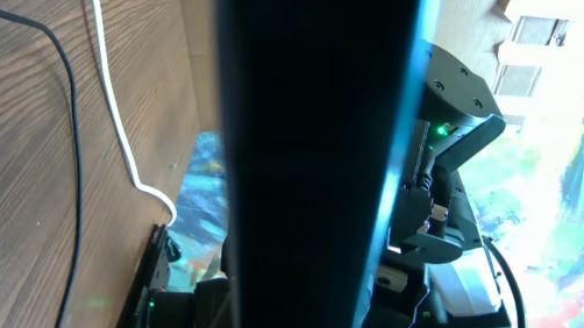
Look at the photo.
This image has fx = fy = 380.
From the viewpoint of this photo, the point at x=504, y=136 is 106.9 cm away.
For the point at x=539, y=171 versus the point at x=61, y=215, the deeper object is the point at x=539, y=171.
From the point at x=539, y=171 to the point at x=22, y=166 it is 128.0 cm.
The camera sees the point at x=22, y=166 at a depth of 30.9 cm.
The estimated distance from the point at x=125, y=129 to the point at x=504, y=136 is 98.9 cm.
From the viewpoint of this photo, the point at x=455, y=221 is 26.4 cm away.
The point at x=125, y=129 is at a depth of 51.3 cm.
